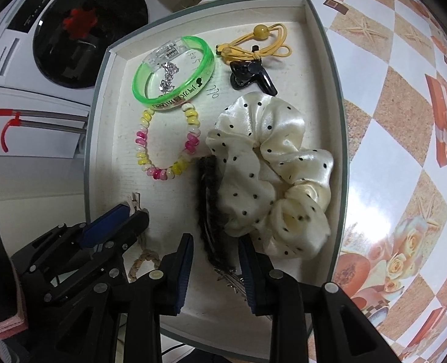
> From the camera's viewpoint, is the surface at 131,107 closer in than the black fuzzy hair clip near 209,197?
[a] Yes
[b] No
b
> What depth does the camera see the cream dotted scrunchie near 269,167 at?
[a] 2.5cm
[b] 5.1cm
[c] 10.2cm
c
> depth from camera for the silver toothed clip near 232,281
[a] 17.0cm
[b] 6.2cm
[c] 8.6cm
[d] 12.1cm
d
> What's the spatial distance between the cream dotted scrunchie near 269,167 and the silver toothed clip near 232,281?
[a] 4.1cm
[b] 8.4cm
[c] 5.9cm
b
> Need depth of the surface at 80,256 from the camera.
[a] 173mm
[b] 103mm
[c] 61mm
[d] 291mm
b
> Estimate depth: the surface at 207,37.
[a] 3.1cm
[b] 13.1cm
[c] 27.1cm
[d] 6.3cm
b
